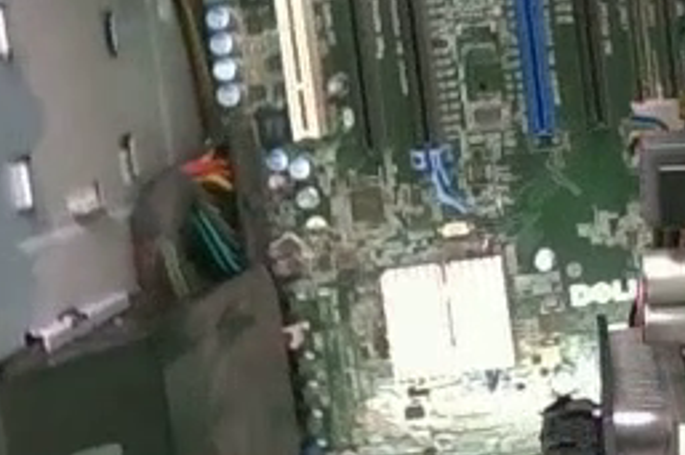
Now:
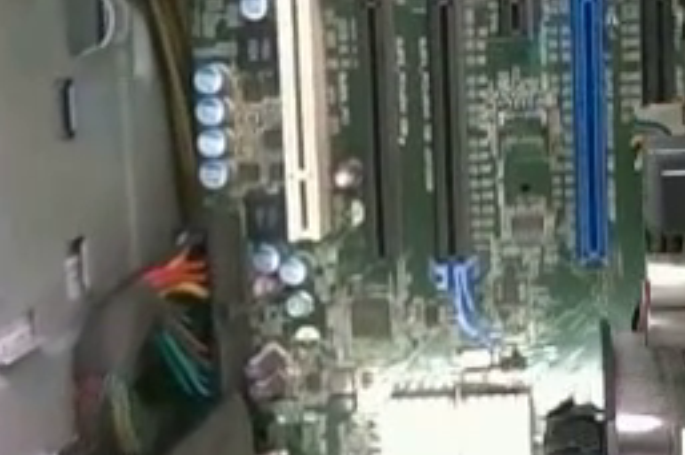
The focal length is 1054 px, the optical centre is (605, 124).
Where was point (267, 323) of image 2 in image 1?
[282, 216]
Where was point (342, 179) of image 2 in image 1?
[333, 88]
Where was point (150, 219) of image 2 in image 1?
[180, 130]
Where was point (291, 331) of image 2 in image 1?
[302, 221]
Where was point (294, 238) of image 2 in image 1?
[298, 138]
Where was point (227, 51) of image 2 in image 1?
out of view
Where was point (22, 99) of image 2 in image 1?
[77, 19]
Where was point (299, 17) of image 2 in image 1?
out of view
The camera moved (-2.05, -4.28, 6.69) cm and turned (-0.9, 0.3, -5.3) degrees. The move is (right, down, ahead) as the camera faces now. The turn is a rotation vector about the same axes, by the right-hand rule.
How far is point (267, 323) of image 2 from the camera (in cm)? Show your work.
Same point in image 1: (282, 216)
Lens distortion: small
With the camera's turn undone = (282, 216) rotated by (0.9, -0.3, 5.3) degrees = (270, 169)
Shift in y = 169 - 323 = -154 px
Pixels from centre = 169 - 124 = 45 px
Depth = (focal length * move down - pixels from centre * move ahead) / shift = (1054 * (-4.28) - 45 * 6.69) / (-154) = (-4511.12 - 301.05) / (-154) = -4812.17 / (-154) = 31.2 cm
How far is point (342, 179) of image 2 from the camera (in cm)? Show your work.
Same point in image 1: (333, 88)
Lens distortion: small
With the camera's turn undone = (333, 88) rotated by (0.9, -0.3, 5.3) degrees = (332, 46)
Shift in y = 46 - 179 = -133 px
Pixels from centre = 46 - 124 = -78 px
Depth = (focal length * move down - pixels from centre * move ahead) / shift = (1054 * (-4.28) - (-78) * 6.69) / (-133) = (-4511.12 - (-521.82)) / (-133) = -3989.3 / (-133) = 30.0 cm
